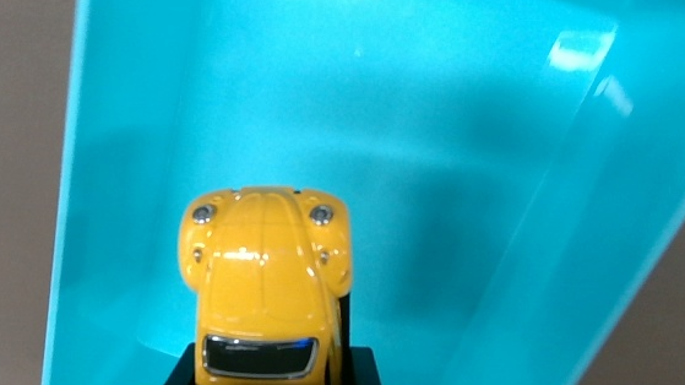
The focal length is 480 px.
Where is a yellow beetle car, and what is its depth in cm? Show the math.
Pixel: (265, 251)
Edge pixels: (196, 341), (343, 341)
Span in pixels = 343 - 196 = 147 px
Real span ≈ 4.0 cm
Depth = focal length · real span / span in pixels = 480 · 4.0 / 147 = 13.1 cm
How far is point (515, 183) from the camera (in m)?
0.280
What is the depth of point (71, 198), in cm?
20.7
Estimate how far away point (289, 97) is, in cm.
27.8
